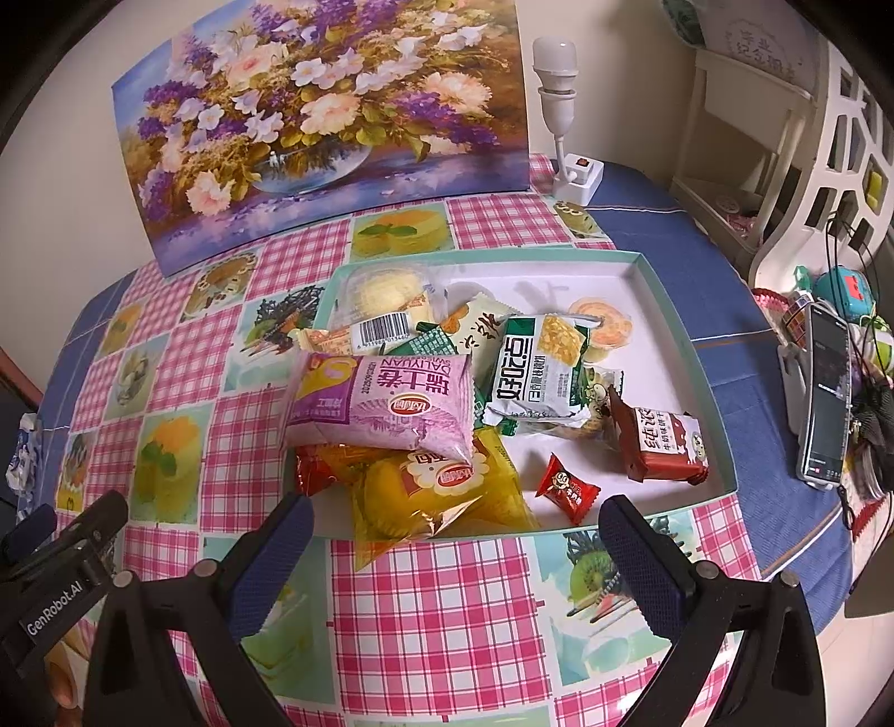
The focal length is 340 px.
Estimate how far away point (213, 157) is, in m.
0.302
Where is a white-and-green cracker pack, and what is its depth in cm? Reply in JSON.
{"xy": [540, 375], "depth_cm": 19.6}
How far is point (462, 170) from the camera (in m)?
0.377
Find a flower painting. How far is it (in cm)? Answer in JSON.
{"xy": [323, 123], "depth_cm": 30.9}
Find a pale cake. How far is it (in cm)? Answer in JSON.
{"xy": [380, 293], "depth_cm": 24.9}
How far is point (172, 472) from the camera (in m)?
0.235
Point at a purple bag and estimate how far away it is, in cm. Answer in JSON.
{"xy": [385, 405], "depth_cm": 15.8}
